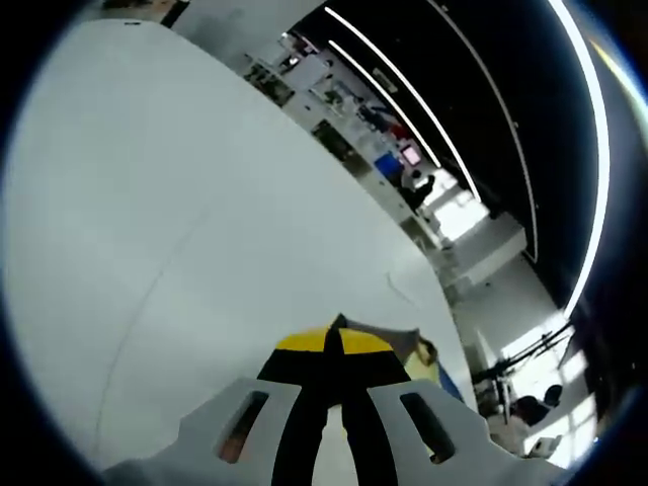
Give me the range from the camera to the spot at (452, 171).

553.9 centimetres.

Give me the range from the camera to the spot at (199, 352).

13.9 centimetres.

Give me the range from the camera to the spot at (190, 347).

13.5 centimetres.

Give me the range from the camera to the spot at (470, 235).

421.0 centimetres.

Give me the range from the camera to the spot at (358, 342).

9.1 centimetres.

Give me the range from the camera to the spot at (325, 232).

45.3 centimetres.

